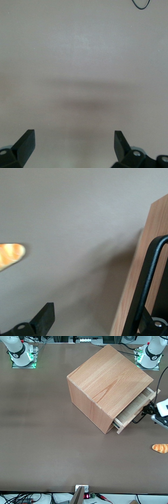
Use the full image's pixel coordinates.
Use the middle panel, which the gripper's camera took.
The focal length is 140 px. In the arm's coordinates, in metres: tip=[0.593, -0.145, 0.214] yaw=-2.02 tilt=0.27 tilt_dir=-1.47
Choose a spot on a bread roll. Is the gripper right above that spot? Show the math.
Bread roll: pixel (6, 257)
Spot straight below the gripper: (81, 272)
Gap right in the image ~ -0.166 m
Gap up in the image ~ 0.045 m
Image right, in the arm's axes = (cos(yaw), sin(yaw)) = (cos(-2.02), sin(-2.02)) = (-0.434, -0.901)
Image up, in the arm's axes = (-sin(yaw), cos(yaw)) = (0.901, -0.434)
Move = gap right * image right + gap up * image up = -0.166 * (-0.434, -0.901) + 0.045 * (0.901, -0.434) = (0.113, 0.130) m
New position = tip + move = (0.593, -0.145) + (0.113, 0.130) = (0.706, -0.015) m
Length of the move = sqrt(0.113**2 + 0.130**2) = 0.172 m
Lined up (within 0.02 m)? 0.172 >= 0.02, so no
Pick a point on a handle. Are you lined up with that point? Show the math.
Handle: pixel (146, 280)
Spot straight below the gripper: (81, 272)
Gap right in the image ~ 0.040 m
Gap up in the image ~ 0.030 m, after correcting for the viewing angle (in raw pixels, the point is below the landing spot)
Image right, in the arm's axes = (cos(yaw), sin(yaw)) = (cos(-2.02), sin(-2.02)) = (-0.434, -0.901)
Image up, in the arm's axes = (-sin(yaw), cos(yaw)) = (0.901, -0.434)
Move = gap right * image right + gap up * image up = 0.040 * (-0.434, -0.901) + 0.030 * (0.901, -0.434) = (0.010, -0.049) m
New position = tip + move = (0.593, -0.145) + (0.010, -0.049) = (0.603, -0.194) m
Length of the move = sqrt(0.010**2 + (-0.049)**2) = 0.050 m
Lined up (within 0.02 m)? 0.050 >= 0.02, so no
